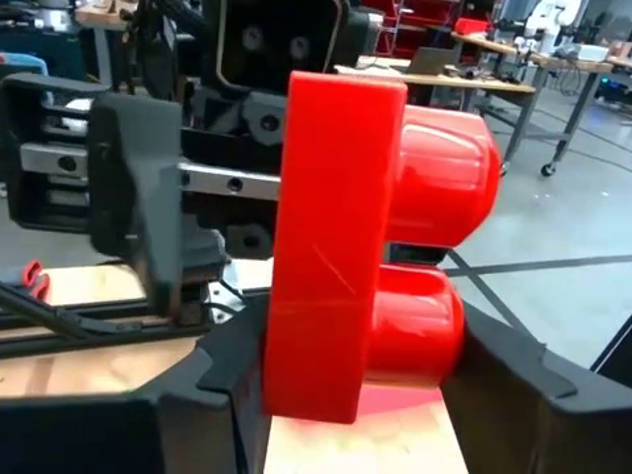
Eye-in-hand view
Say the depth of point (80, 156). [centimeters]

Roughly 15.3cm from the viewpoint.

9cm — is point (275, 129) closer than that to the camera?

no

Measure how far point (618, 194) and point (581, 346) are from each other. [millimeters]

Close to 2409mm.

